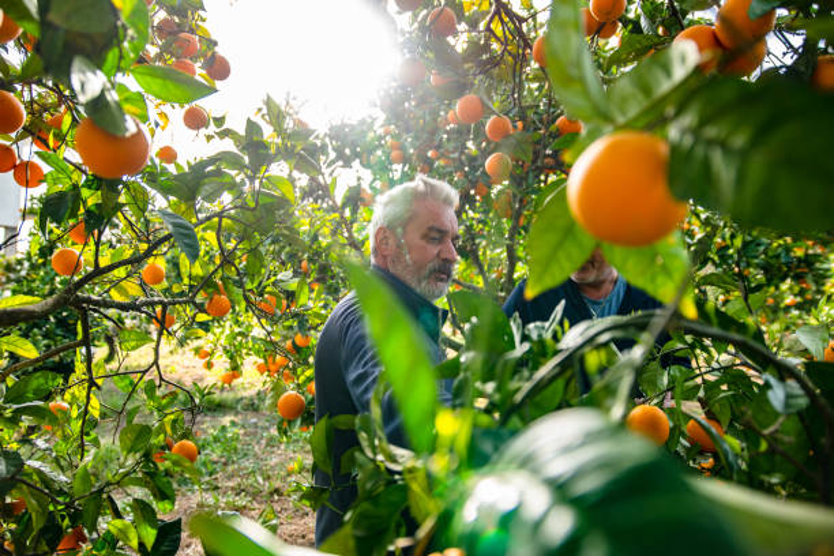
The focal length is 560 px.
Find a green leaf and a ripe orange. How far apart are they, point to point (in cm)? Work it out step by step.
Green leaf: at (399, 356), depth ≈ 33.0 cm
Ripe orange: at (624, 190), depth ≈ 34.5 cm
Offset in the image plane ≈ 17.0 cm
Depth offset = 34.5 − 33.0 = 1.5 cm
Distance = √(offset in the image plane² + depth offset²) = √(17.0² + 1.5²) = 17.1 cm
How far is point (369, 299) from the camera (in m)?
0.326
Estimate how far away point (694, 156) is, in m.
0.333
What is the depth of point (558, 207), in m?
0.413
